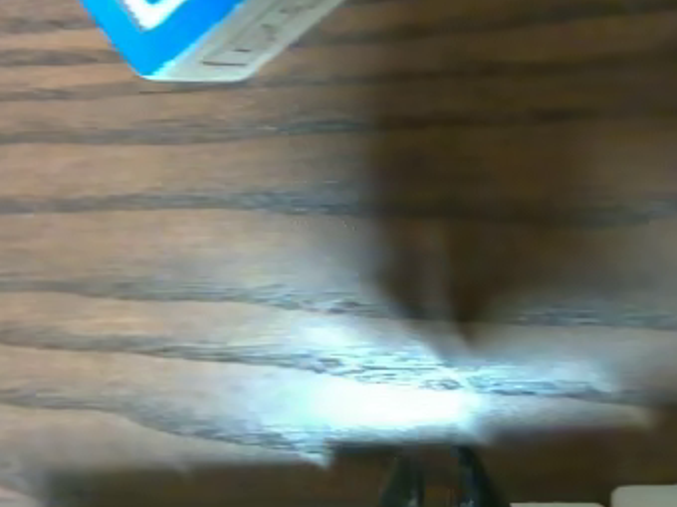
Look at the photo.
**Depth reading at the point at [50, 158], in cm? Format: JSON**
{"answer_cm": 12.4}

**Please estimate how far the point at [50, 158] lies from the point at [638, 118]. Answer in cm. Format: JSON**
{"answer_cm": 10.2}

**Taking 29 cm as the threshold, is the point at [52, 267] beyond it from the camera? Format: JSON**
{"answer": false}

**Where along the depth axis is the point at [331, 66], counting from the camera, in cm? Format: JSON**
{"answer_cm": 10.7}

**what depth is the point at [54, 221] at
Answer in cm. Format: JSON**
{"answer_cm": 12.7}

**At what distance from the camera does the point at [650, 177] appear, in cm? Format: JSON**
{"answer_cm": 9.8}

